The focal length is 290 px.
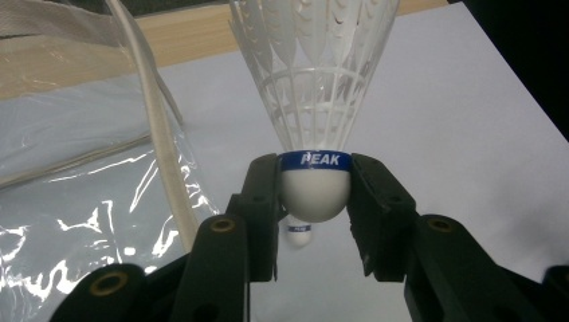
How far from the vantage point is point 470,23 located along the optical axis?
0.532 metres

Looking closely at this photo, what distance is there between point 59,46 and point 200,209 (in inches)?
10.35

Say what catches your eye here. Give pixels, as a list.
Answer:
- held shuttlecock [313, 101]

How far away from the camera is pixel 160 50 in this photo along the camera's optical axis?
0.385 meters

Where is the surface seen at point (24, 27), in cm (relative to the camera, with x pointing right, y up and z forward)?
(-16.6, 8.6, 18.5)

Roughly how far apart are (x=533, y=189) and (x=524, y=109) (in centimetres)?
14.5

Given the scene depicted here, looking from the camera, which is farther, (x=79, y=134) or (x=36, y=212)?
(x=79, y=134)

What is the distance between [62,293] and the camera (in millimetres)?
272

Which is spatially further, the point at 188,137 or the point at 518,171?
the point at 518,171

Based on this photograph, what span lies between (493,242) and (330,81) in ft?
1.404

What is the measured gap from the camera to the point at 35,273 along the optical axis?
27.2 cm

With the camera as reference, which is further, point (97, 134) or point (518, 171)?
point (518, 171)

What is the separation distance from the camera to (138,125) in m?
0.333

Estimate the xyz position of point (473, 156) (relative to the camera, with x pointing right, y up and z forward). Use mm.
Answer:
(281, 7, 432)

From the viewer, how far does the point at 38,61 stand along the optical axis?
337 mm

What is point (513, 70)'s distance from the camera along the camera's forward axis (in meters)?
0.564

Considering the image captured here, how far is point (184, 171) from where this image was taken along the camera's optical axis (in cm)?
33.0

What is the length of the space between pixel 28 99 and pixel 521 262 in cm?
63.7
